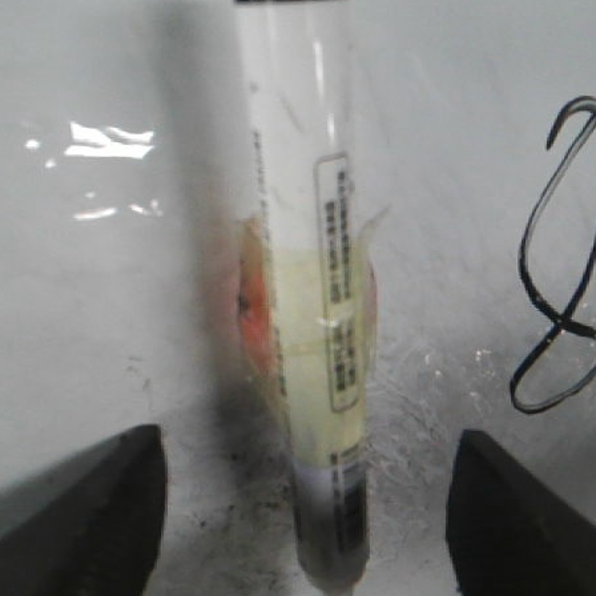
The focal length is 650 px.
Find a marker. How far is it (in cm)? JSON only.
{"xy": [293, 35], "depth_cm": 9.0}
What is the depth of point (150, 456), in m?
0.100
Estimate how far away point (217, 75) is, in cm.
11.1
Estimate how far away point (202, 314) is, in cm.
12.5
